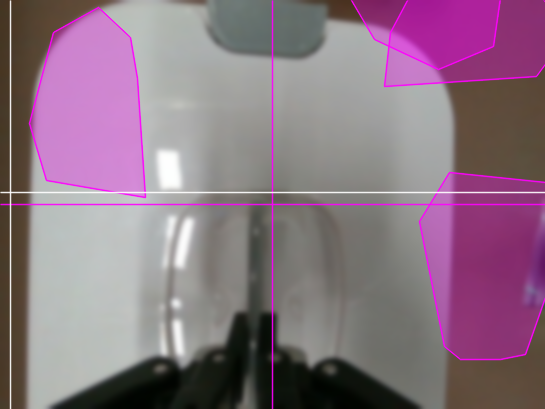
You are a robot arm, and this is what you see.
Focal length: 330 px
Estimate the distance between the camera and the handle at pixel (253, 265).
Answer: Around 0.165 m
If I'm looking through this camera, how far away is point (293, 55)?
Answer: Around 0.177 m
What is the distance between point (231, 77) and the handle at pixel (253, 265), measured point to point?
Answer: Around 0.101 m
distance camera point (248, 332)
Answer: Around 0.149 m
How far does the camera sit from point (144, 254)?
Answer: Around 0.180 m
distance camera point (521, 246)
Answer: Around 0.532 m
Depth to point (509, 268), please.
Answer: Around 0.533 m
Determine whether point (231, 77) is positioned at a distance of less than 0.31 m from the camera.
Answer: Yes
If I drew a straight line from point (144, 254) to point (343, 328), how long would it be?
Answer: Around 0.121 m
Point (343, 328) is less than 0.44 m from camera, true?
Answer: Yes
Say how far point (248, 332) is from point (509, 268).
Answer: Around 0.552 m
